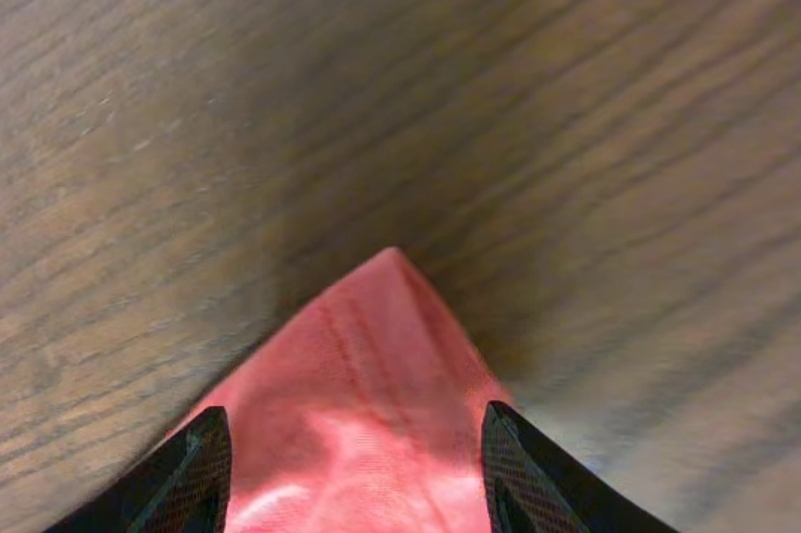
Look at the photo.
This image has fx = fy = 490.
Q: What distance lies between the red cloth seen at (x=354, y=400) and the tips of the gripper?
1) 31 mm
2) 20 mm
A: 2
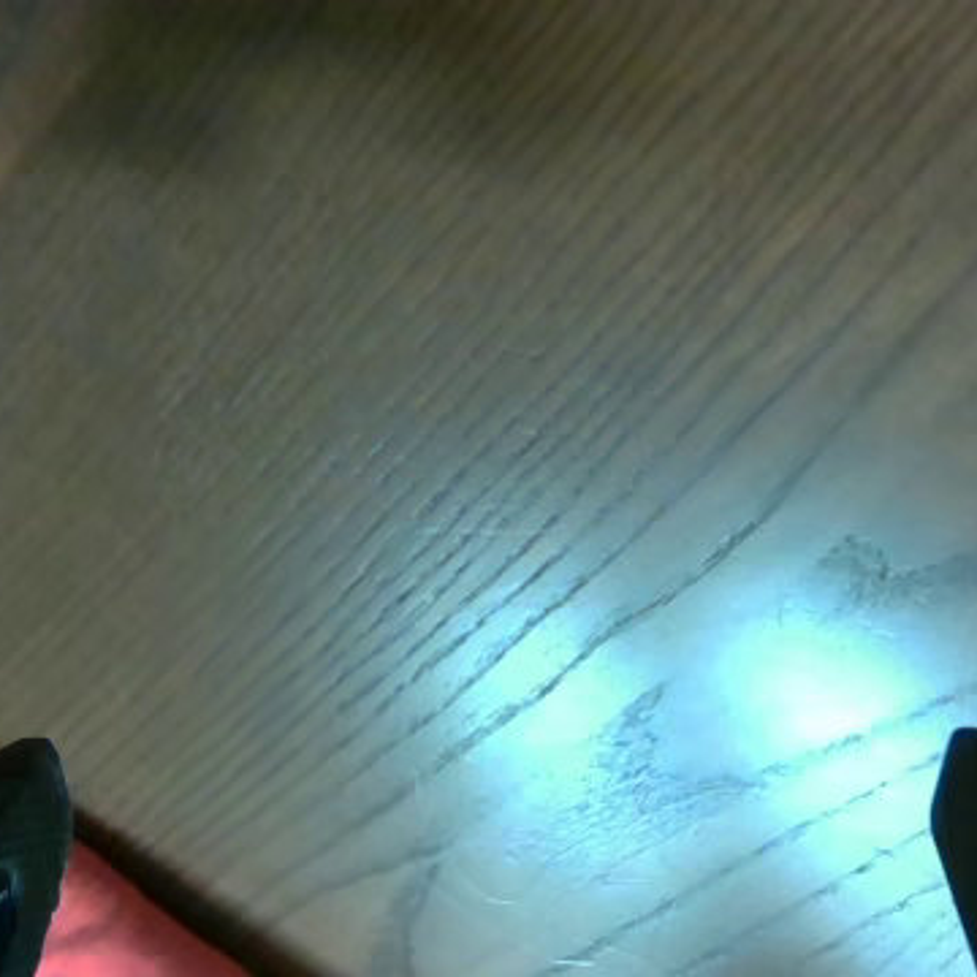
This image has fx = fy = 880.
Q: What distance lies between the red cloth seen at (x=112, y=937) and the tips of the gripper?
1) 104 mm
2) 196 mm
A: 2
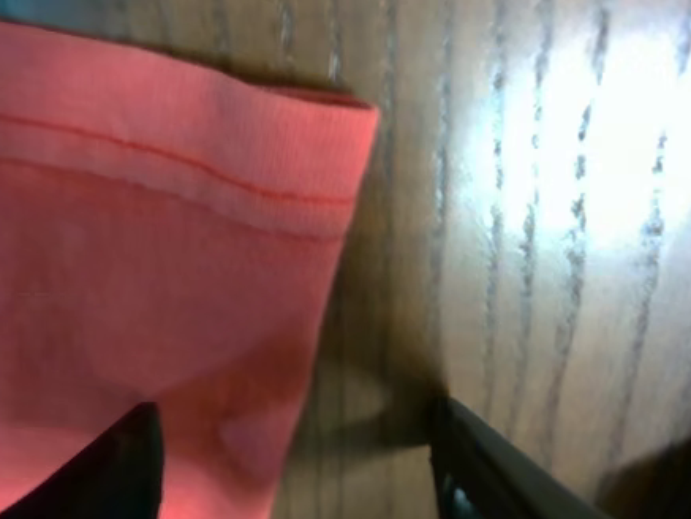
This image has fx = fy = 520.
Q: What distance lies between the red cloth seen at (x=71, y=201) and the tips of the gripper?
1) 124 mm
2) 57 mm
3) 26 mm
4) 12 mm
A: 2
